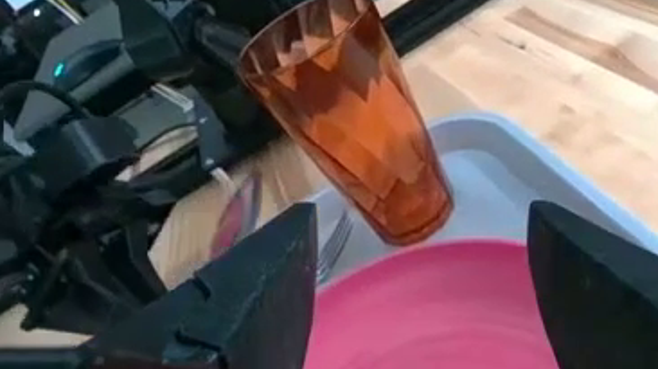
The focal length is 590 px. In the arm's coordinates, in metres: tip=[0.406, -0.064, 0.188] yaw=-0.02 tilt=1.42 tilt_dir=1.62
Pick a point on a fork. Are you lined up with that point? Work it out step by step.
Fork: at (333, 249)
Where the gripper would land if lowered vertically: below the picture
Error right in the picture: about -0.134 m
Error up in the picture: about 0.231 m
Picture right, in the arm's axes = (cos(yaw), sin(yaw)) = (cos(-0.02), sin(-0.02)) = (1.000, -0.020)
Picture up, in the arm's axes = (-sin(yaw), cos(yaw)) = (0.020, 1.000)
Move = error right * picture right + error up * picture up = -0.134 * (1.000, -0.020) + 0.231 * (0.020, 1.000) = (-0.129, 0.234) m
New position = tip + move = (0.406, -0.064) + (-0.129, 0.234) = (0.277, 0.170) m
Distance to move = sqrt((-0.129)^2 + 0.234^2) = 0.267 m
Lined up (within 0.02 m)? 0.267 >= 0.02, so no
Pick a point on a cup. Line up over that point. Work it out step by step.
Cup: at (320, 71)
Where the gripper would land if lowered vertically: below the picture
Error right in the picture: about -0.063 m
Error up in the picture: about 0.197 m
Picture right, in the arm's axes = (cos(yaw), sin(yaw)) = (cos(-0.02), sin(-0.02)) = (1.000, -0.020)
Picture up, in the arm's axes = (-sin(yaw), cos(yaw)) = (0.020, 1.000)
Move = error right * picture right + error up * picture up = -0.063 * (1.000, -0.020) + 0.197 * (0.020, 1.000) = (-0.059, 0.198) m
New position = tip + move = (0.406, -0.064) + (-0.059, 0.198) = (0.347, 0.134) m
Distance to move = sqrt((-0.059)^2 + 0.198^2) = 0.207 m
Lined up before the move (within 0.02 m)? 0.207 >= 0.02, so no
